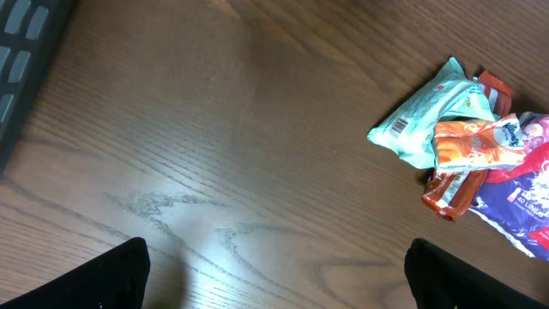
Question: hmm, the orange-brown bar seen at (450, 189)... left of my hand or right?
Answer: Right.

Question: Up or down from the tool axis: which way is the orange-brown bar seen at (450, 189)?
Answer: Down.

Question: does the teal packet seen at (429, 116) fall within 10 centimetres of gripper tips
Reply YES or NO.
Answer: NO.

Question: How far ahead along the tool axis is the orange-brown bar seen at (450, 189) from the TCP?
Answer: 18.5 centimetres.

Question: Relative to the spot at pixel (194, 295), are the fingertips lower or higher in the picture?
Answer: Higher.

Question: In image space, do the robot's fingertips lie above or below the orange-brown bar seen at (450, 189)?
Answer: Below.

